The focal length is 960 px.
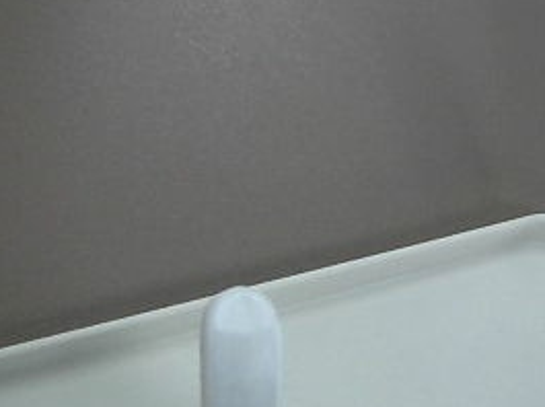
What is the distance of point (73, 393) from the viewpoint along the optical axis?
319 millimetres

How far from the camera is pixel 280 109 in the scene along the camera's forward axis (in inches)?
14.43

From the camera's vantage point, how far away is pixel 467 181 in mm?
380

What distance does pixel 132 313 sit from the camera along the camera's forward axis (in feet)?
1.091

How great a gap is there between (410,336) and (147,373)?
0.094 m

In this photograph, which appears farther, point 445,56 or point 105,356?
point 445,56

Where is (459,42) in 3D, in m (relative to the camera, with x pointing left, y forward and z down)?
(-0.079, 0.398, -0.068)

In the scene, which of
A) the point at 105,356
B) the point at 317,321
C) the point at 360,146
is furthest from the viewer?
the point at 360,146

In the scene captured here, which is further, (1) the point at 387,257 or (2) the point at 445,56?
(2) the point at 445,56

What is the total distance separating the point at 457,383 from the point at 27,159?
171mm

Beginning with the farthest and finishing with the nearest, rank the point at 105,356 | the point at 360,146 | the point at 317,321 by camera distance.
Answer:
the point at 360,146
the point at 317,321
the point at 105,356

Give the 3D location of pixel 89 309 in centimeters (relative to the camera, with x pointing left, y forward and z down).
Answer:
(5.8, 32.9, 3.4)

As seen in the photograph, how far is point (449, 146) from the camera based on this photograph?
15.05 inches

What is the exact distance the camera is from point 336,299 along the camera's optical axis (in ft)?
1.149

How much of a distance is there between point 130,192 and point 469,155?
13.5 cm

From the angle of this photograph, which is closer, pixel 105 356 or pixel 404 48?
pixel 105 356

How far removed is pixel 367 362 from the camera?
1.138 feet

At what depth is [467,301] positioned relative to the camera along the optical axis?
1.194ft

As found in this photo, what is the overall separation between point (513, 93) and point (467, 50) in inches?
1.06

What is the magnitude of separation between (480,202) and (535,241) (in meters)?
0.027

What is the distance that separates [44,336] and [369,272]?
11.2 centimetres

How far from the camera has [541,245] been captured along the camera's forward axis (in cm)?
37.7

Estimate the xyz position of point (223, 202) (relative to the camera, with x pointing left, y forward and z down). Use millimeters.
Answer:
(17, 351, -1)
